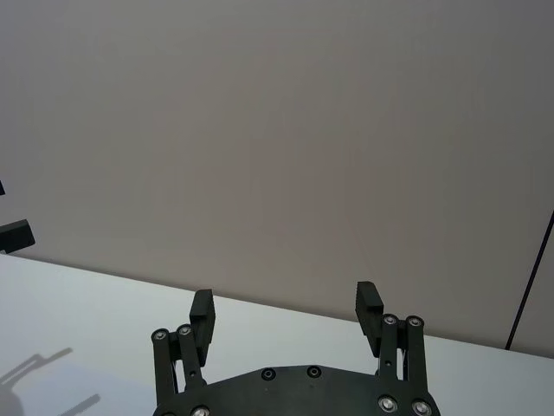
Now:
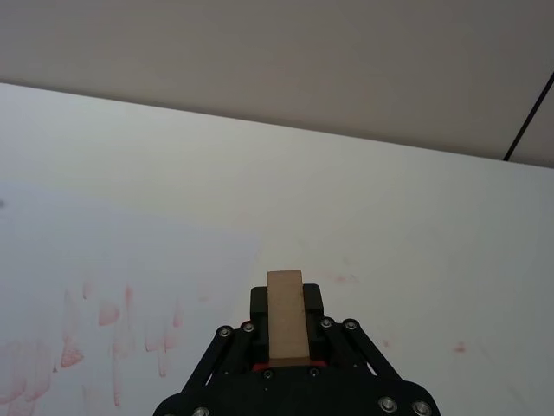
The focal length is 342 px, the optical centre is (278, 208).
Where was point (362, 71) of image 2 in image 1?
[377, 278]
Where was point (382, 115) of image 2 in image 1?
[395, 310]
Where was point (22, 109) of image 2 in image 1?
[102, 300]
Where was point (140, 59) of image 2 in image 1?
[200, 259]
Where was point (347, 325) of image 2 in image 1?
on the gripper
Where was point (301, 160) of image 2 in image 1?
[333, 352]
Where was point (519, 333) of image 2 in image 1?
out of view
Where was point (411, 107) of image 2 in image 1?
[418, 305]
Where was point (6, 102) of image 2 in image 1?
[89, 293]
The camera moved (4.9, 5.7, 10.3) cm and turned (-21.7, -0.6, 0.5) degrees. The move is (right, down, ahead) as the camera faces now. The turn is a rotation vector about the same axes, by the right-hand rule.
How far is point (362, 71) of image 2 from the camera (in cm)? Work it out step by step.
In image 1: (377, 278)
Lens distortion: small
Without the rotation = (377, 278) rotated by (21.7, 0.6, -0.5) degrees = (381, 146)
Parallax in y = 146 - 71 = 75 px
Pixels from centre = 146 - 208 = -62 px
Depth = (focal length · move down - pixels from centre · move ahead) / parallax = (342 · 5.7 - (-62) · 10.3) / 75 = (1949.4 - (-638.6)) / 75 = 2588 / 75 = 34.5 cm
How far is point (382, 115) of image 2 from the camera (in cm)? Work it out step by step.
In image 1: (395, 310)
Lens distortion: small
Without the rotation = (395, 310) rotated by (21.7, 0.6, -0.5) degrees = (395, 177)
Parallax in y = 177 - 115 = 62 px
Pixels from centre = 177 - 208 = -31 px
Depth = (focal length · move down - pixels from centre · move ahead) / parallax = (342 · 5.7 - (-31) · 10.3) / 62 = (1949.4 - (-319.3)) / 62 = 2268.7 / 62 = 36.6 cm
